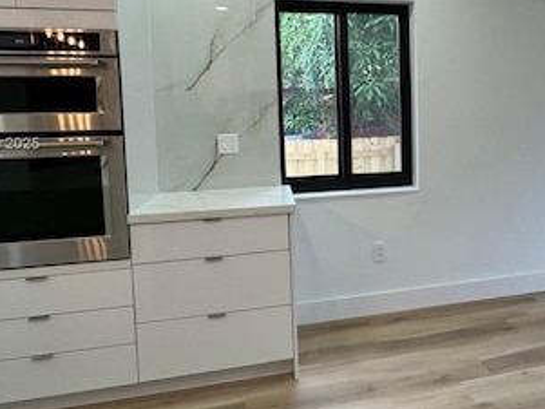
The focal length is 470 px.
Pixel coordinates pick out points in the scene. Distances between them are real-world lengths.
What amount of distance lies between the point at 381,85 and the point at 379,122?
0.25m

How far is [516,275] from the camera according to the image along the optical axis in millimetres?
3224

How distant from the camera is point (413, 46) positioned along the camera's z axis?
2919 millimetres

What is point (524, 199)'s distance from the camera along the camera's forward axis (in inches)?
123

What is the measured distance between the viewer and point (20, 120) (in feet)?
7.72

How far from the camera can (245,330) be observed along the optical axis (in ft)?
8.40

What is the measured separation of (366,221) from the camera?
3125 millimetres

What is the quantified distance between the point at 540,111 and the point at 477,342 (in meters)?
1.67

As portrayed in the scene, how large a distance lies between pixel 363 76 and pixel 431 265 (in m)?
1.39

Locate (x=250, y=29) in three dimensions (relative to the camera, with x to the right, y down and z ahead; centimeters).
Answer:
(-11, -107, 288)

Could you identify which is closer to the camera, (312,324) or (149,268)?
(149,268)

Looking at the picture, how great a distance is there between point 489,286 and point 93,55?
2817 mm

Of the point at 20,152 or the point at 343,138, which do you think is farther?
the point at 343,138

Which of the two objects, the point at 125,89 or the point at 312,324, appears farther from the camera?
the point at 312,324

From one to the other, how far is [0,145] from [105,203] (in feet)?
1.58

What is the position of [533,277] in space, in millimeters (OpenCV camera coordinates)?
(1924, 551, 3227)

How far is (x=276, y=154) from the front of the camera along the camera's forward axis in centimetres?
302

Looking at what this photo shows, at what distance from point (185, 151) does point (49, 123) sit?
795 millimetres

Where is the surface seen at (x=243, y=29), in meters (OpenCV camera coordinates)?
(-0.15, -1.07, 2.88)

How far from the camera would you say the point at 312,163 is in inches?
127

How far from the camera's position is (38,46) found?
2.30 meters
